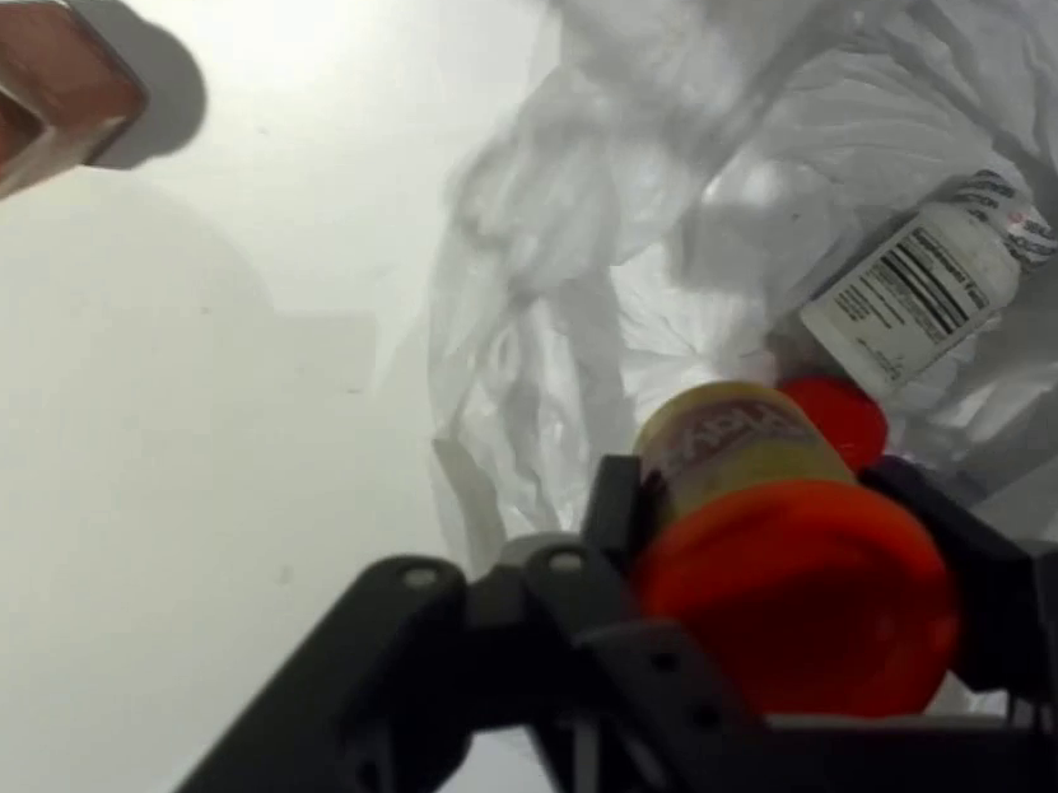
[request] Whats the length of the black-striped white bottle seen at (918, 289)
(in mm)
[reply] The longest side of the black-striped white bottle seen at (918, 289) is approximately 84 millimetres.
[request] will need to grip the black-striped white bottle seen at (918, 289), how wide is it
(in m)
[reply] To fit around the black-striped white bottle seen at (918, 289), the fingers should spread 0.046 metres.
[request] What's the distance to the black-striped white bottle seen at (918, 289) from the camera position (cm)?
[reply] The camera is separated from the black-striped white bottle seen at (918, 289) by 32.4 centimetres.
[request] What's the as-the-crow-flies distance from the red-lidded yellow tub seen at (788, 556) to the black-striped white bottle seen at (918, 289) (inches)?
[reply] The Euclidean distance from the red-lidded yellow tub seen at (788, 556) to the black-striped white bottle seen at (918, 289) measures 8.8 inches.
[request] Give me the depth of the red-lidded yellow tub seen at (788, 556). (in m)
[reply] The estimated depth of the red-lidded yellow tub seen at (788, 556) from the camera is 0.128 metres.
